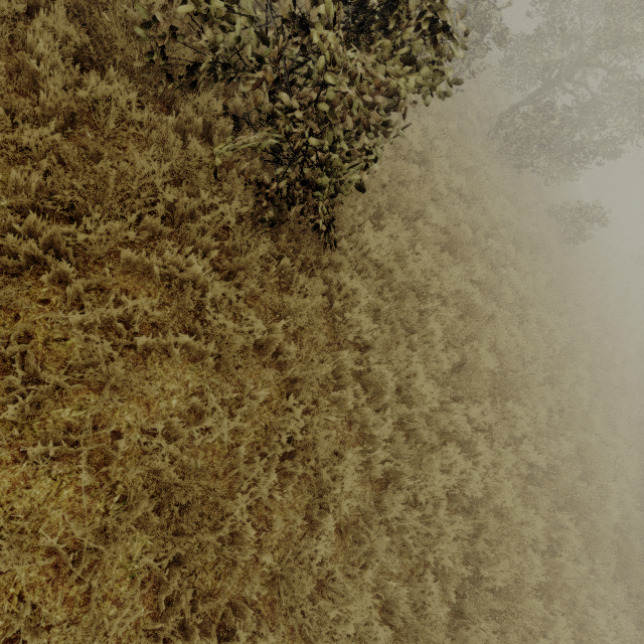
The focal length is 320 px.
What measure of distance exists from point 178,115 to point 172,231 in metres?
1.61

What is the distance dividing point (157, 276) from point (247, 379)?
1.47 m

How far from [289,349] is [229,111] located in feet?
13.0

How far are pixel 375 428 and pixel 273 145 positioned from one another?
365 centimetres

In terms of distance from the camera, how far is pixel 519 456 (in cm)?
652

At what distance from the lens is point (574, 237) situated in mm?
17047

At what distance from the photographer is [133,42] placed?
12.1ft

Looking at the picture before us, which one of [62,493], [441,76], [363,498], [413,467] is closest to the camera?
[62,493]

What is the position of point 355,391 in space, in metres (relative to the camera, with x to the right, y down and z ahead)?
(0.48, 0.99, 4.58)

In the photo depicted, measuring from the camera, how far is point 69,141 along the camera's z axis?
137 inches

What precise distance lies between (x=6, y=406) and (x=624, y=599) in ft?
38.8

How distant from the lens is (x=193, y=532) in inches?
108

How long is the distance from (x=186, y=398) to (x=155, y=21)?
3982 mm

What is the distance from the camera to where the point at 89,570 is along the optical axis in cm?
244

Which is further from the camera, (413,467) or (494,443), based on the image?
(494,443)

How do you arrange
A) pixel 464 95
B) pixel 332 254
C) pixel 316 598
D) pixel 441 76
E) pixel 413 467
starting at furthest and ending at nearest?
pixel 464 95, pixel 332 254, pixel 413 467, pixel 441 76, pixel 316 598

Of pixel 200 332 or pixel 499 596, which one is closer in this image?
pixel 200 332

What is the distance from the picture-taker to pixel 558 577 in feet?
18.4

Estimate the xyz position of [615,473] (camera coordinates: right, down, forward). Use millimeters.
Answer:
(8362, 4317, 9180)

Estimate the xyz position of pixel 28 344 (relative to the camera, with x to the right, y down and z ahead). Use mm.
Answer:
(-2445, 189, 2684)

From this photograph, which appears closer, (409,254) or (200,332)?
(200,332)

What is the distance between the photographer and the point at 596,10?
17688 mm
